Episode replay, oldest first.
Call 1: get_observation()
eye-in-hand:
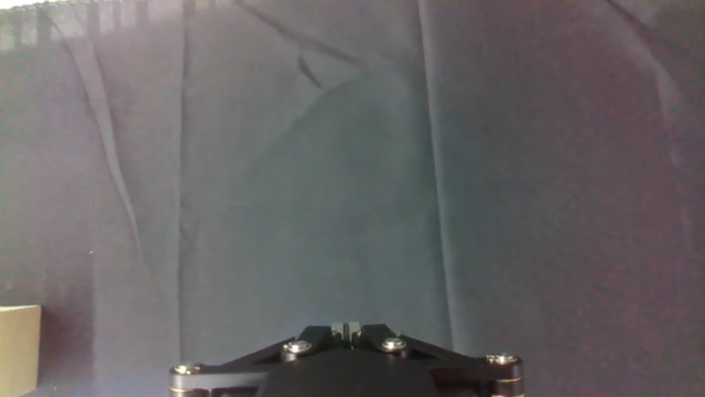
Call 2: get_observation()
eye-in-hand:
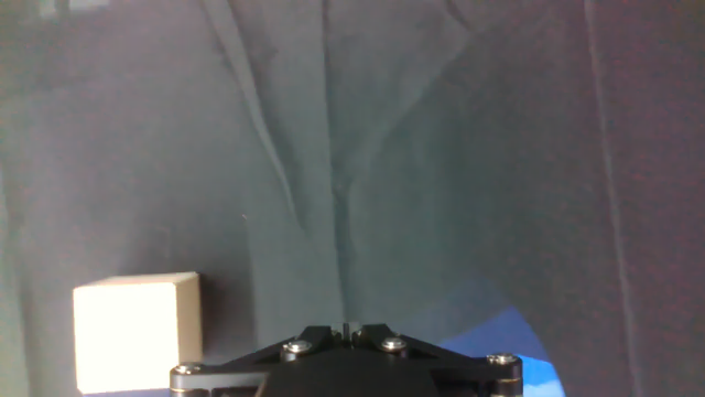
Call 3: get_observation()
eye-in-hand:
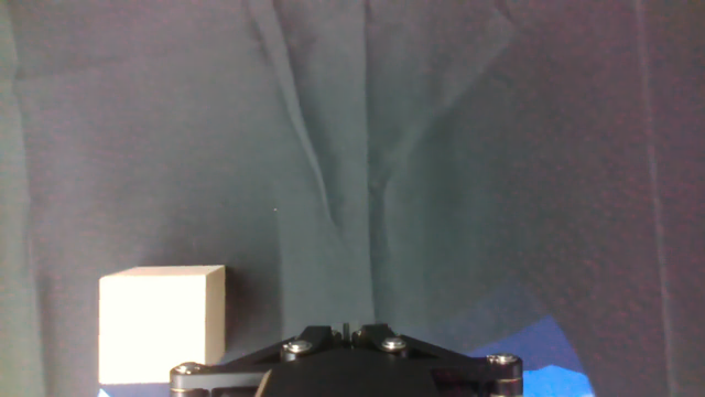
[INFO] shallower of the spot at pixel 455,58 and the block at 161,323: the block at 161,323
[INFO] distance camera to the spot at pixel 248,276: 35.0 cm
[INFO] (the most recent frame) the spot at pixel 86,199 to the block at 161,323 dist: 11.7 cm
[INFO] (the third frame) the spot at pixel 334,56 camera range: 36.2 cm
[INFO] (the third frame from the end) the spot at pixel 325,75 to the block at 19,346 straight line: 30.6 cm
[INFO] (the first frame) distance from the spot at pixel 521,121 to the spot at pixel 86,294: 38.1 cm
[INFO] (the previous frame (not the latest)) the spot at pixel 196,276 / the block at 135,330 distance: 6.3 cm
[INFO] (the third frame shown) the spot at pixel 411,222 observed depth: 35.9 cm
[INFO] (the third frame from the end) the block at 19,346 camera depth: 34.9 cm
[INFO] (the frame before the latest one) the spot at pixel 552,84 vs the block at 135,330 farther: the spot at pixel 552,84
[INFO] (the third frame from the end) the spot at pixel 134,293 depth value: 38.6 cm
